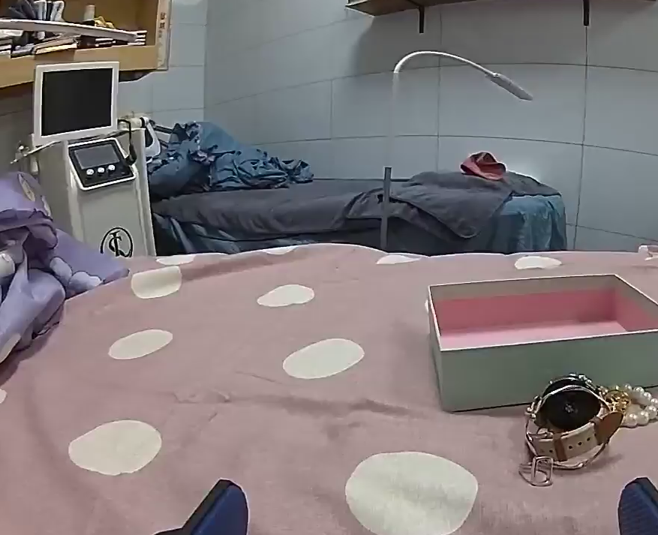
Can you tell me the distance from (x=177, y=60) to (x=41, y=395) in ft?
9.388

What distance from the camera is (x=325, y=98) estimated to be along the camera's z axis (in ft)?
7.098

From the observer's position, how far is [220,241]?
64.76 inches

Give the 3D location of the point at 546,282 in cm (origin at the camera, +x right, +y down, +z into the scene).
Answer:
(21.1, 1.0, 41.5)

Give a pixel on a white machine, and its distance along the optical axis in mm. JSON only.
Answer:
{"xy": [94, 181], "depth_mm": 1338}

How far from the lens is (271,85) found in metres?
2.407

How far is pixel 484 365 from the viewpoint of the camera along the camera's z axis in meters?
0.292

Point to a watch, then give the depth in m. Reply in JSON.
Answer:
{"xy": [570, 425], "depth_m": 0.239}

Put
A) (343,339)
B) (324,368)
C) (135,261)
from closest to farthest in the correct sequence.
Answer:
(324,368) → (343,339) → (135,261)

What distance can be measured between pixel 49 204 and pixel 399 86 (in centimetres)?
142.1

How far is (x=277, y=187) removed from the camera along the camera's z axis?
6.347ft

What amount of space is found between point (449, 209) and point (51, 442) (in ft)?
3.140

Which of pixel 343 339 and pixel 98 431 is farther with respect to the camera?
pixel 343 339

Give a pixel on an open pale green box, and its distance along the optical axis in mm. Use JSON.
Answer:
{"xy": [563, 365], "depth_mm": 284}

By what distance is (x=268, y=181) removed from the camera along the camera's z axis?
194.0 centimetres

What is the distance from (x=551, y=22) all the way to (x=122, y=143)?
1.553m

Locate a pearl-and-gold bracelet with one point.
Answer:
(641, 402)

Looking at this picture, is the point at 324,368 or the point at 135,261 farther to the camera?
the point at 135,261

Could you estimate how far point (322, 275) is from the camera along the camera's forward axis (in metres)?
0.627

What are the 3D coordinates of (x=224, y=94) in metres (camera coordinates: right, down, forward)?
(-0.686, -1.089, 2.713)

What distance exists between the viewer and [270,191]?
5.995 feet
